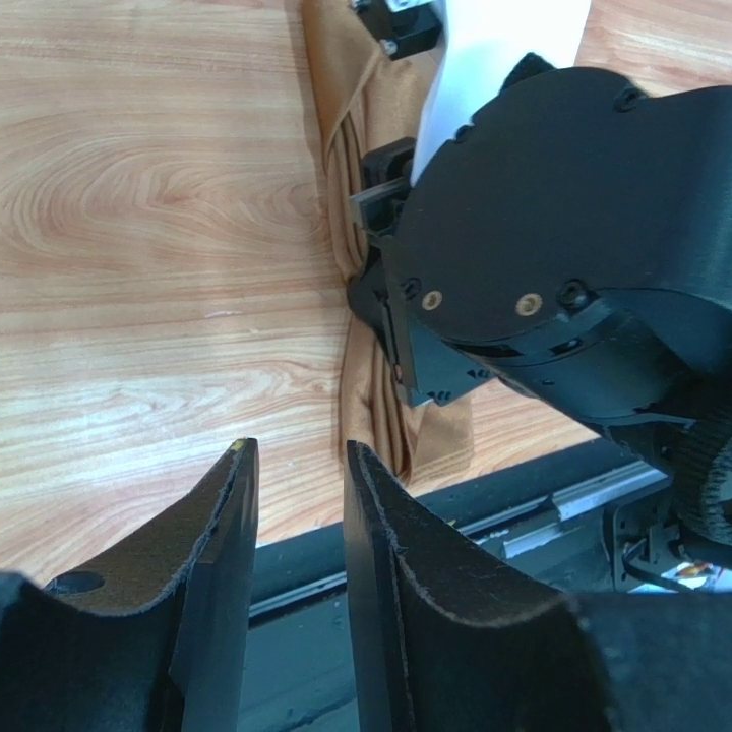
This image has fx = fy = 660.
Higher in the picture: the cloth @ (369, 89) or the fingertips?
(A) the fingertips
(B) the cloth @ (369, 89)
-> B
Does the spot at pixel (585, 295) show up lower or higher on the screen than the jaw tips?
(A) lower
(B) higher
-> B
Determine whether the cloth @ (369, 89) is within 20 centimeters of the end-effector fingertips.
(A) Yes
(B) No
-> B
